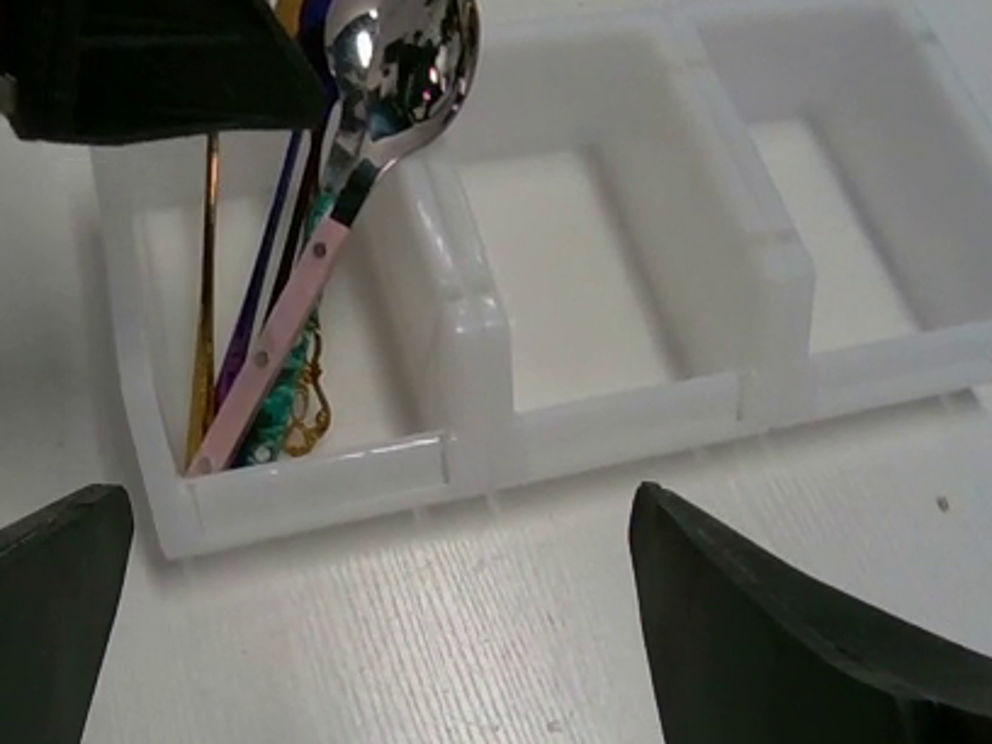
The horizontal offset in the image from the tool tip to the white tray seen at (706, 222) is 12.0 cm right.
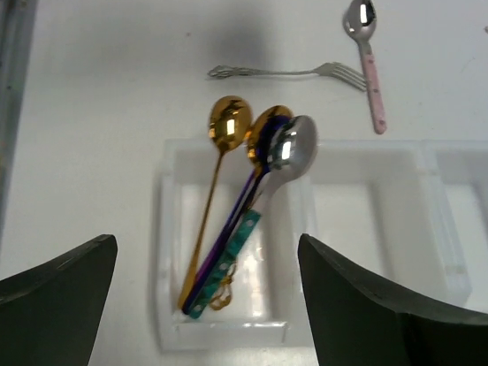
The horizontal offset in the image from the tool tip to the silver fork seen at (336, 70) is 15.5 cm right.
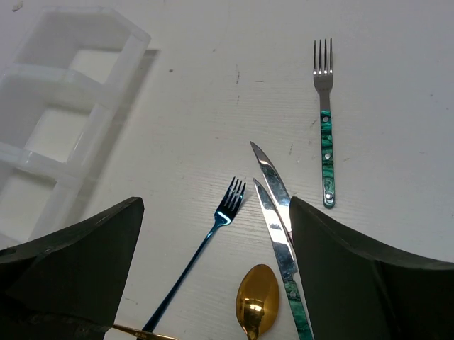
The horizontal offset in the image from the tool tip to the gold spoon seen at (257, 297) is 3.7 cm right.
